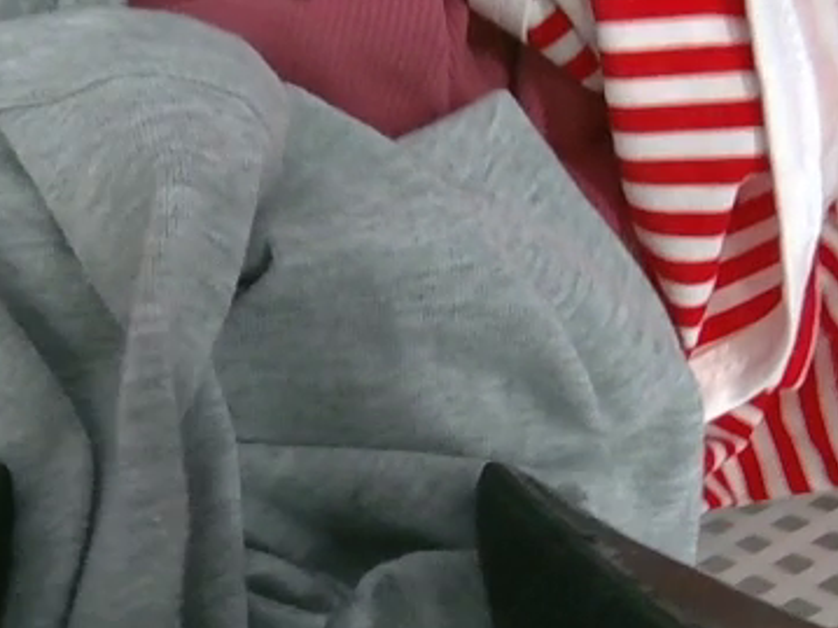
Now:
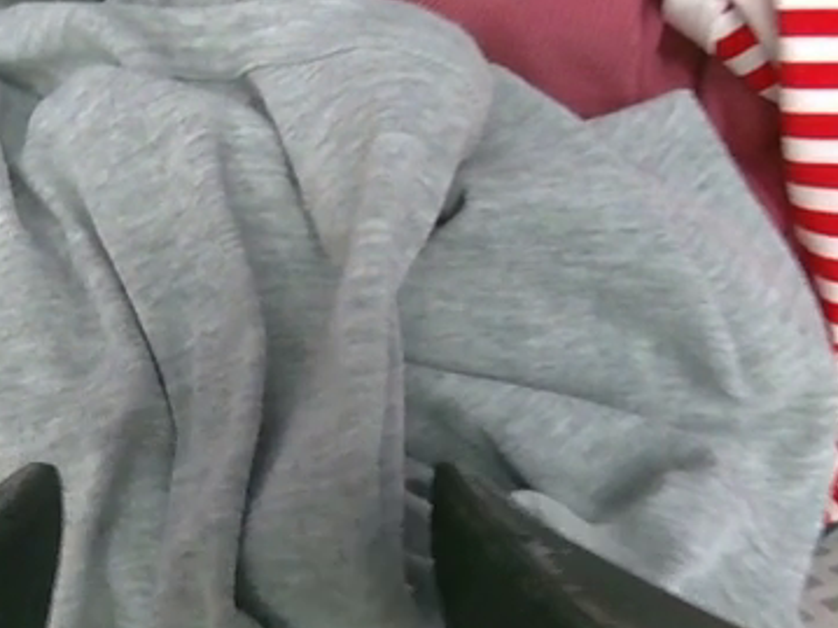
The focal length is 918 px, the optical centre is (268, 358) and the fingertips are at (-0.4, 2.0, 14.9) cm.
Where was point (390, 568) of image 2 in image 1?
out of view
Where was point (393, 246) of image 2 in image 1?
[180, 329]
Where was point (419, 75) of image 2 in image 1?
[192, 106]
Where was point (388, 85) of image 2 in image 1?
[155, 124]
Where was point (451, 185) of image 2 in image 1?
[251, 238]
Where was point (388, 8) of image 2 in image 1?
[149, 23]
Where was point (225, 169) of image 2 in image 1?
out of view
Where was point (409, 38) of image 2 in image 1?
[176, 60]
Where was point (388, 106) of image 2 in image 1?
[158, 151]
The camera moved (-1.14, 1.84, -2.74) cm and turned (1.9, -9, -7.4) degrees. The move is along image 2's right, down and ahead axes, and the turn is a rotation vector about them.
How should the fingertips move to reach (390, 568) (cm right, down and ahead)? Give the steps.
In image 1: out of view, so can't triangulate
Depth by eye: about 14.3 cm
Right of the camera = (x - centre x) * depth / focal length = (390 - 268) * 14.3 / 918 = 1.9 cm
Down from the camera = (y - centre y) * depth / focal length = (568 - 358) * 14.3 / 918 = 3.3 cm
From the fingertips = (right, down, depth) - fingertips = (1.9, 3.3, 14.3) - (-0.4, 2.0, 14.9) = (2.3, 1.3, -0.6) cm
If I closed now, would that point be between the fingertips? maybe
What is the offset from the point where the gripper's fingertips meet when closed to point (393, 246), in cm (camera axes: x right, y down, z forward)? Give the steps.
In image 1: (180, 329)
Lens distortion: small
Corrected for the turn = (180, 329) rotated by (-1.9, 9, 7.4) degrees = (327, 358)
Disparity in y = 358 - 246 = 112 px
Pixels from centre = 358 - 358 = 0 px
Depth = (focal length * move down - pixels from centre * move ahead) / disparity = (918 * 1.84 - 0 * (-2.74)) / 112 = (1689.12 - 0) / 112 = 1689.12 / 112 = 15.1 cm
Right of the camera = (x - centre x) * depth / focal length = (393 - 268) * 15.1 / 918 = 2.1 cm
Down from the camera = (y - centre y) * depth / focal length = (246 - 358) * 15.1 / 918 = -1.8 cm
From the fingertips = (right, down, depth) - fingertips = (2.1, -1.8, 15.1) - (-0.4, 2.0, 14.9) = (2.5, -3.8, 0.2) cm
If I closed now, would that point be between the fingertips? no
